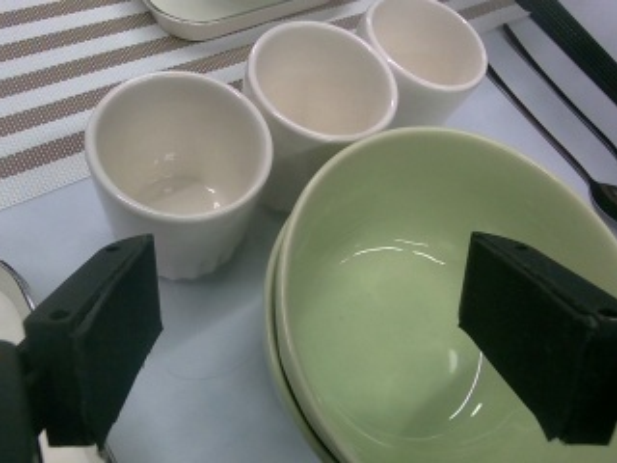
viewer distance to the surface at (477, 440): 0.155 m
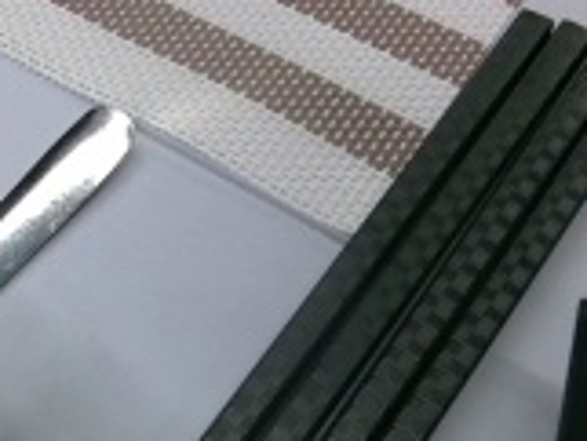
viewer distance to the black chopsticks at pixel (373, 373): 0.104 m
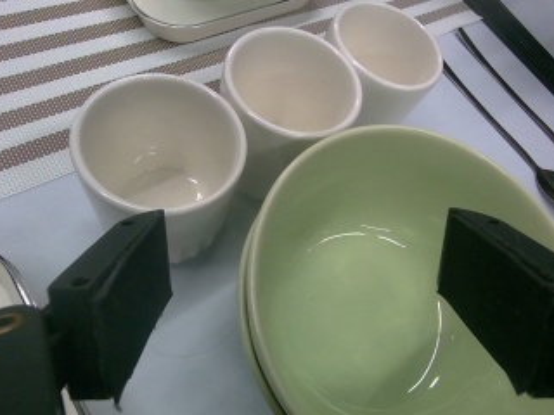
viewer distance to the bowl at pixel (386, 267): 0.176 m
